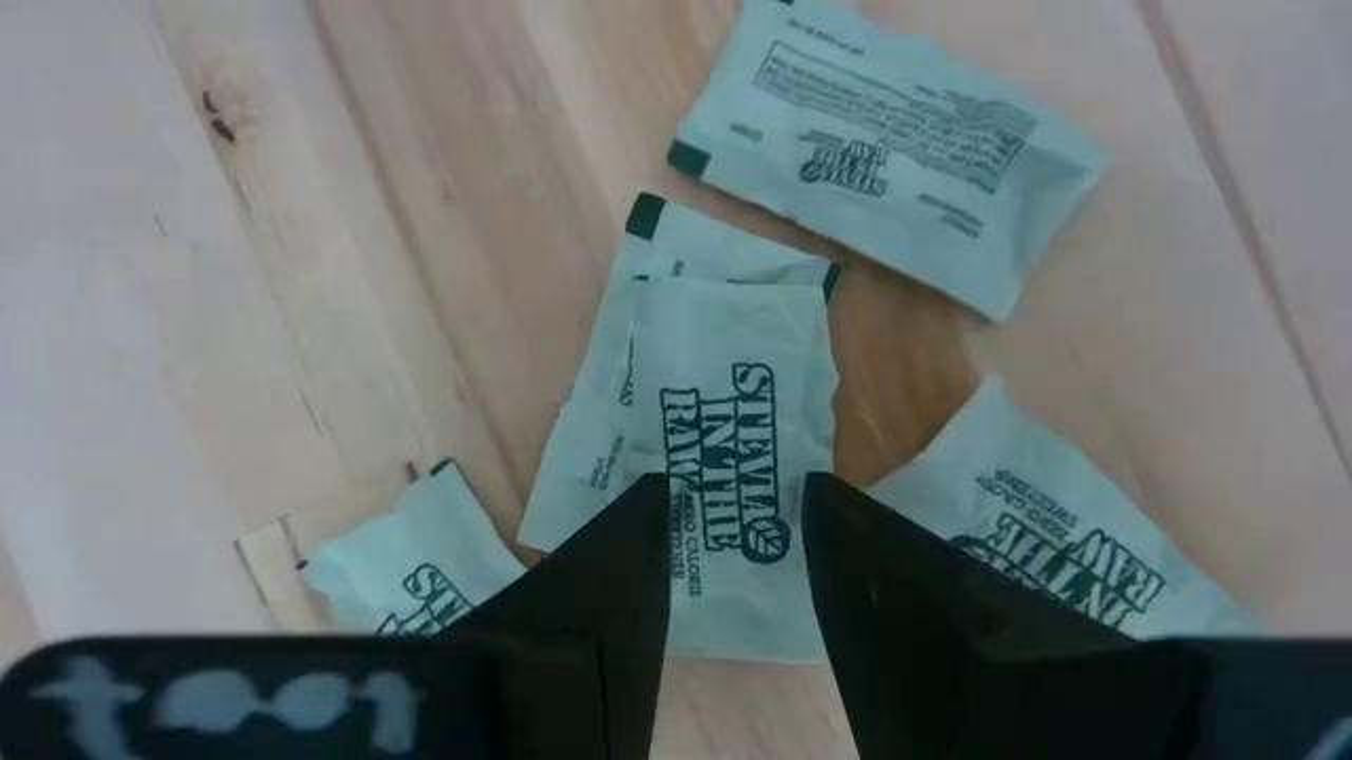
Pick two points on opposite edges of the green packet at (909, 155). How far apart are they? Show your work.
True span ≈ 5.7 cm
Opposite edges: (719, 65), (1060, 227)
Span in the image = √((1060 - 719)² + (227 - 65)²) = 378 px
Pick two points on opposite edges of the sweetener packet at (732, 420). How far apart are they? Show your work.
True span ≈ 5.8 cm
Opposite edges: (720, 656), (740, 285)
Span in the image = √((740 - 720)² + (656 - 285)²) = 372 px
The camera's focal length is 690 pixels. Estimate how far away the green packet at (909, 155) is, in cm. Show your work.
Depth = focal length × true span / span in the image = 690 × 5.7 / 378 = 10.4 cm
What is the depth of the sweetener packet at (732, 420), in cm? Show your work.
Depth = focal length × true span / span in the image = 690 × 5.8 / 372 = 10.8 cm
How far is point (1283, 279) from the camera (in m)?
0.099
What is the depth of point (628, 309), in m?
0.108
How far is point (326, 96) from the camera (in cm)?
11.5
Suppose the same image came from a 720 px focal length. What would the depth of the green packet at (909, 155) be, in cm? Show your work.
Depth = focal length × true span / span in the image = 720 × 5.7 / 378 = 10.9 cm
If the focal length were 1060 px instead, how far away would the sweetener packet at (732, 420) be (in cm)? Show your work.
Depth = focal length × true span / span in the image = 1060 × 5.8 / 372 = 16.5 cm
